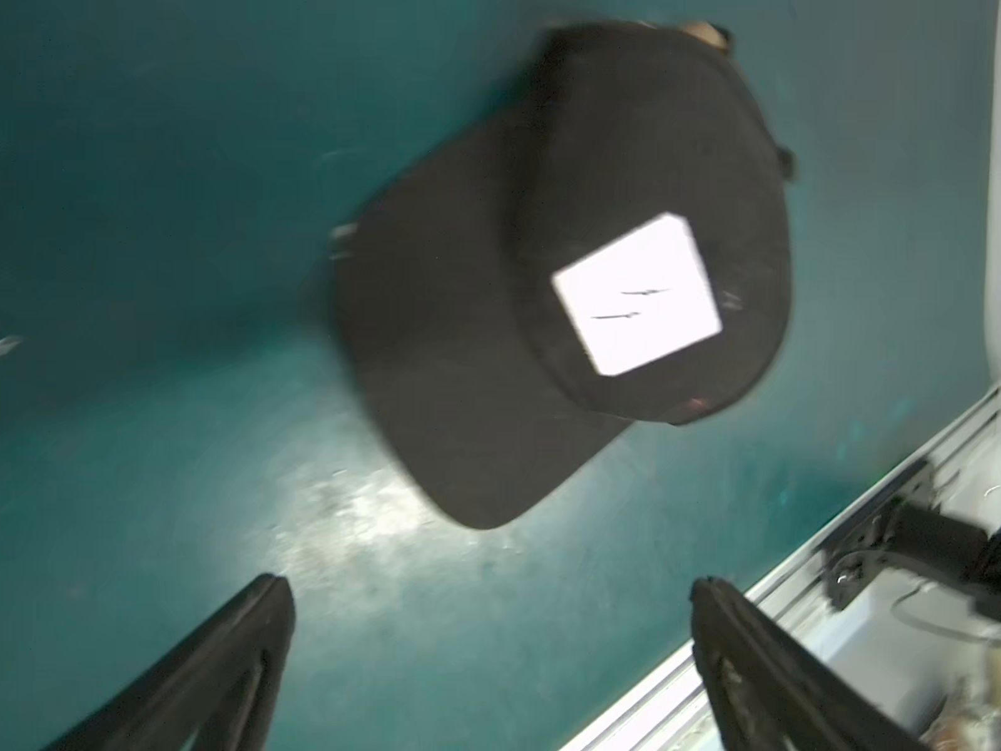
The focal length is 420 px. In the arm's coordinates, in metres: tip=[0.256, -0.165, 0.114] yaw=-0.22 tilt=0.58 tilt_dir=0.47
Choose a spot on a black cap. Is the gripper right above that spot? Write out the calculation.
Black cap: at (565, 285)
Spot straight below the gripper: (384, 461)
Offset right in the image ≈ 0.066 m
Offset up in the image ≈ 0.071 m
Image right, in the arm's axes = (cos(yaw), sin(yaw)) = (cos(-0.22), sin(-0.22)) = (0.976, -0.218)
Image up, in the arm's axes = (-sin(yaw), cos(yaw)) = (0.218, 0.976)
Move = offset right * image right + offset up * image up = 0.066 * (0.976, -0.218) + 0.071 * (0.218, 0.976) = (0.080, 0.055) m
Goal = tip + move = (0.256, -0.165) + (0.080, 0.055) = (0.336, -0.110) m
Distance to move = sqrt(0.080^2 + 0.055^2) = 0.097 m
Lined up (within 0.02 m)? 0.097 >= 0.02, so no
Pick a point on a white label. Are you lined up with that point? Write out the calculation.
White label: at (636, 295)
Spot straight below the gripper: (384, 461)
Offset right in the image ≈ 0.088 m
Offset up in the image ≈ 0.067 m
Image right, in the arm's axes = (cos(yaw), sin(yaw)) = (cos(-0.22), sin(-0.22)) = (0.976, -0.218)
Image up, in the arm's axes = (-sin(yaw), cos(yaw)) = (0.218, 0.976)
Move = offset right * image right + offset up * image up = 0.088 * (0.976, -0.218) + 0.067 * (0.218, 0.976) = (0.100, 0.046) m
Goal = tip + move = (0.256, -0.165) + (0.100, 0.046) = (0.356, -0.119) m
Distance to move = sqrt(0.100^2 + 0.046^2) = 0.110 m
Lined up (within 0.02 m)? 0.110 >= 0.02, so no
